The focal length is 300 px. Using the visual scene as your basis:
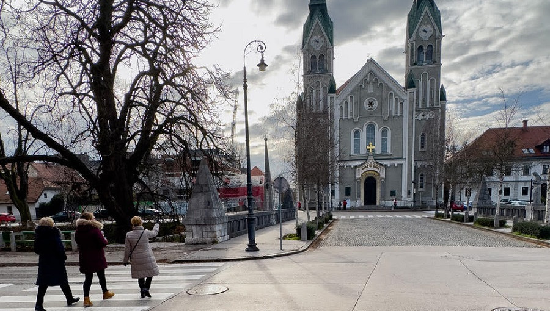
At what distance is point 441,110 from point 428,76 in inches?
220

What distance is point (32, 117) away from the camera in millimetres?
13703

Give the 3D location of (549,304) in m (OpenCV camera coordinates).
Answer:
(4.93, 2.68, 5.32)

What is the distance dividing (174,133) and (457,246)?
530 inches

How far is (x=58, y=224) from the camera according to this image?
28594 millimetres

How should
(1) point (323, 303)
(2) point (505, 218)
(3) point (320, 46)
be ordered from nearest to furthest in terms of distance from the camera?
(1) point (323, 303) → (2) point (505, 218) → (3) point (320, 46)

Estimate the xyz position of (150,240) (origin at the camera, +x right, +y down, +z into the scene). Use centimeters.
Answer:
(-593, 405, 1409)

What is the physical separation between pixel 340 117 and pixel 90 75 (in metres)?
37.6

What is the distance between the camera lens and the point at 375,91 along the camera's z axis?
147 feet

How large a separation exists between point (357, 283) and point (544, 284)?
13.4 ft

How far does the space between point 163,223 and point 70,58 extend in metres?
9.42

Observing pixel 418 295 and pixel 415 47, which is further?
pixel 415 47

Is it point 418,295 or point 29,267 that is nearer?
point 418,295

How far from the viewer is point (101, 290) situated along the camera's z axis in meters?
6.68

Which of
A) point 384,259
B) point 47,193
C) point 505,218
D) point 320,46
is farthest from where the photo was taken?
point 320,46

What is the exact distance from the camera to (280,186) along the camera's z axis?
11.8m

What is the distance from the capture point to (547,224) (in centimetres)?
1498

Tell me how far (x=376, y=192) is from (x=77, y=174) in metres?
38.2

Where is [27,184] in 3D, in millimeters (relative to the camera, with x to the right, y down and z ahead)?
(-17650, 2073, 21188)

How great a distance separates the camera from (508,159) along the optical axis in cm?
2084

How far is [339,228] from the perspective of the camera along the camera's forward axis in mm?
20672

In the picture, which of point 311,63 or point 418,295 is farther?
point 311,63

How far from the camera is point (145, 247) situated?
581 cm
